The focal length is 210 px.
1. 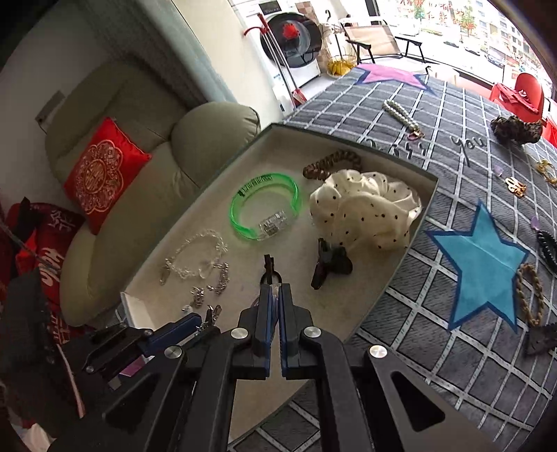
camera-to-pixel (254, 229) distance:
19.9 cm
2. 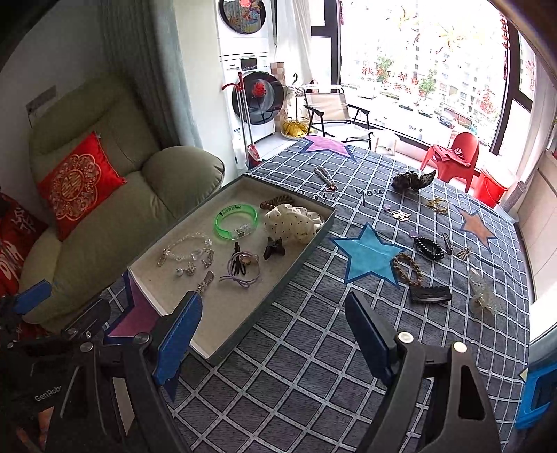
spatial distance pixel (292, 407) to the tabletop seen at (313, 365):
5.7 cm
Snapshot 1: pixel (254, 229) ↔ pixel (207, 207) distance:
8.3 cm
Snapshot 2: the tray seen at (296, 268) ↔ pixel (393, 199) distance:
28.5 cm
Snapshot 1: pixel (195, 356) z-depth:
6.8 cm
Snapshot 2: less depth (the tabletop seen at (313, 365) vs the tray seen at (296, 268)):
the tabletop
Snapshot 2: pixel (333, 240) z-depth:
34.1 cm
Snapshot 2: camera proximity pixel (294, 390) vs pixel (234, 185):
pixel (294, 390)
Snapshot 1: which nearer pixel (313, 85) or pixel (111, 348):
pixel (111, 348)
